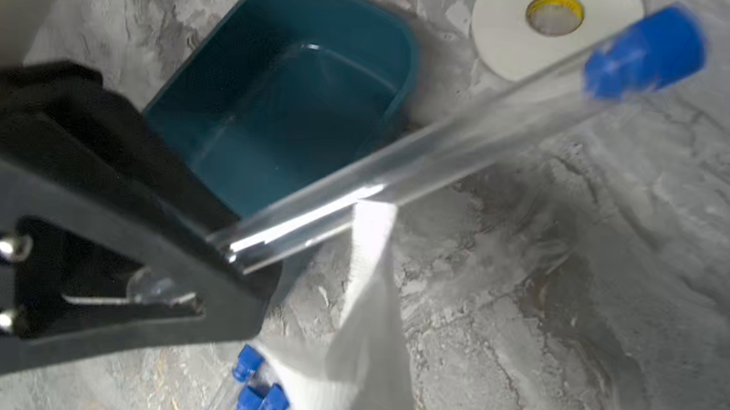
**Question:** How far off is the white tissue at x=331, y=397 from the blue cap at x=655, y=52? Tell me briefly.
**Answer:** Roughly 3.6 inches.

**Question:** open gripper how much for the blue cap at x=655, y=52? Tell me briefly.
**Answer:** About 0.5 inches across.

